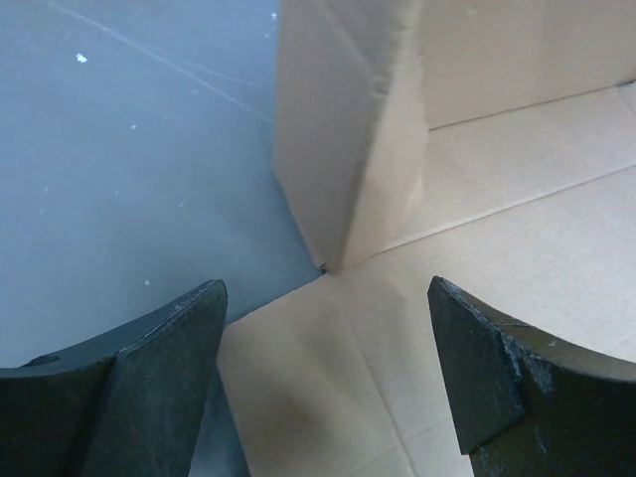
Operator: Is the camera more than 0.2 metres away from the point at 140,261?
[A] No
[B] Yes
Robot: [A]
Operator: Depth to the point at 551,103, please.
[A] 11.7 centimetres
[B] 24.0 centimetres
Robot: [B]
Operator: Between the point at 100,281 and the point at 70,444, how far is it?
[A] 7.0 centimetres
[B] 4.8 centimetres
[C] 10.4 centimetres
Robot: [C]
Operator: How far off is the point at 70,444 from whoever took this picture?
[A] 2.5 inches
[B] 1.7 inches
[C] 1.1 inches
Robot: [A]
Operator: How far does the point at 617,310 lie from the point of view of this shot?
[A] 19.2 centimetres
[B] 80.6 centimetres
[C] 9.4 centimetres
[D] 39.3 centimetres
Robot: [A]
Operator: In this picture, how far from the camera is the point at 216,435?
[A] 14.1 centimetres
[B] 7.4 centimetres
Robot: [A]
